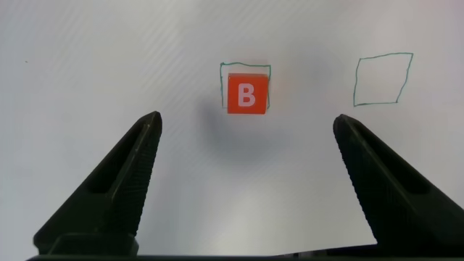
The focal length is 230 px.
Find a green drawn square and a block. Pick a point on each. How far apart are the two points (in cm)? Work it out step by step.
Green drawn square: at (394, 54), depth ≈ 18.2 cm
Block: at (247, 84), depth ≈ 17.5 cm
Offset in the image plane ≈ 11.9 cm
Depth offset = 18.2 - 17.5 = 0.7 cm
Distance = sqrt(offset in the image plane^2 + depth offset^2) = sqrt(11.9^2 + 0.7^2) = 11.9 cm
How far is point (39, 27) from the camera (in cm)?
17.3
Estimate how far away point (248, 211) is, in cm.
23.9
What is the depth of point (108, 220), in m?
0.070
